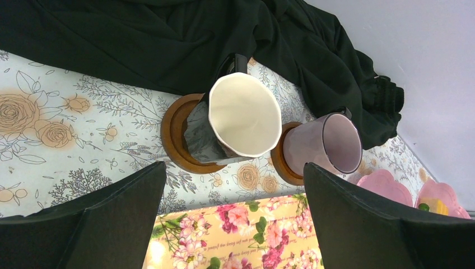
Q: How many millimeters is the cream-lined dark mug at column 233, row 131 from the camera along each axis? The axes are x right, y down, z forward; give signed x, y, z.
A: [-7, -7, 311]
